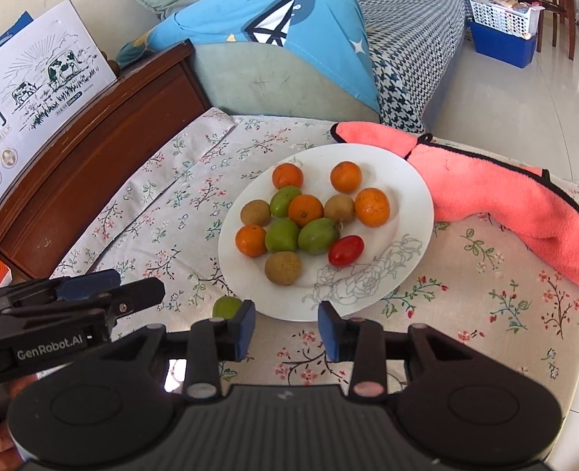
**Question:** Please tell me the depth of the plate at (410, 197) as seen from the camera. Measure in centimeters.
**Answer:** 23.6 cm from the camera.

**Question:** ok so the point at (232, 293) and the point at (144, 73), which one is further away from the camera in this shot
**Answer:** I'd go with the point at (144, 73).

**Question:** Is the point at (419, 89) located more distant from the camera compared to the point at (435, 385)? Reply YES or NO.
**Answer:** YES

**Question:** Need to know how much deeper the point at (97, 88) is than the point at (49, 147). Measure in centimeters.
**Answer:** by 7.5 cm

